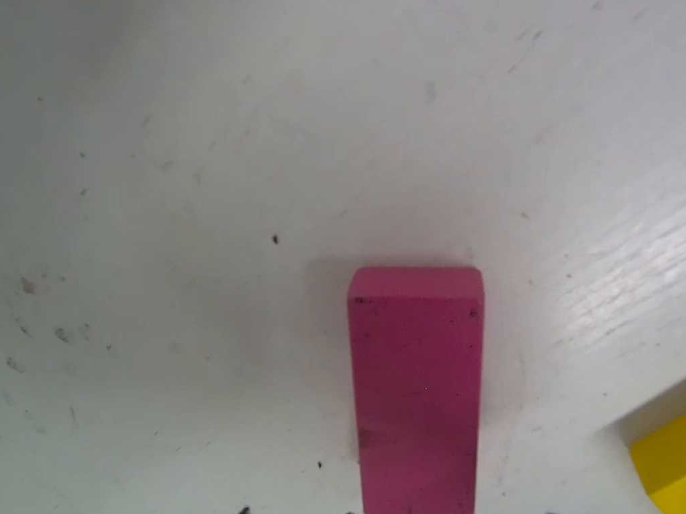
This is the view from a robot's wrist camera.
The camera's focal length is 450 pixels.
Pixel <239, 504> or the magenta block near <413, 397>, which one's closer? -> magenta block near <413, 397>
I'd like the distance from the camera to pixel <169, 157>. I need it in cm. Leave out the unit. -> 10.9
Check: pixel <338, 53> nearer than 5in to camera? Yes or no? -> Yes.
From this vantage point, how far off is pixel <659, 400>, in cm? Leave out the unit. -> 10.0
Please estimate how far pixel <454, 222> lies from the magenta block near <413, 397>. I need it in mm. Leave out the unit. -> 38
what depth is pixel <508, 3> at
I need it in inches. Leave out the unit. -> 3.2
